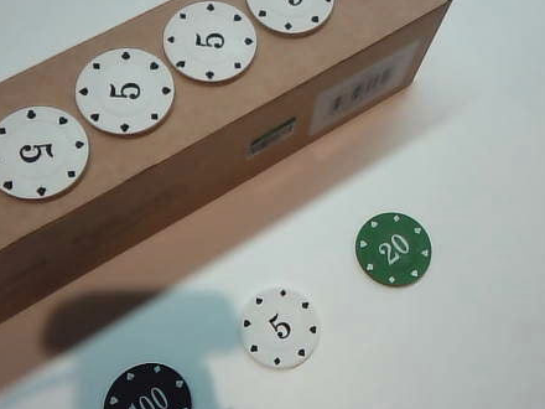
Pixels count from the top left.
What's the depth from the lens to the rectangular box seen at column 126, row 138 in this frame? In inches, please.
Approx. 9 inches

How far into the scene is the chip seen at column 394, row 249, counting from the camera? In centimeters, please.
Approx. 28 centimeters

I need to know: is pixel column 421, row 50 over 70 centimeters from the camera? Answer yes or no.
No

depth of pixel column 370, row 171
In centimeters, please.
Approx. 30 centimeters

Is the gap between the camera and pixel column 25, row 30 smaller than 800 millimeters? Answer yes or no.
Yes

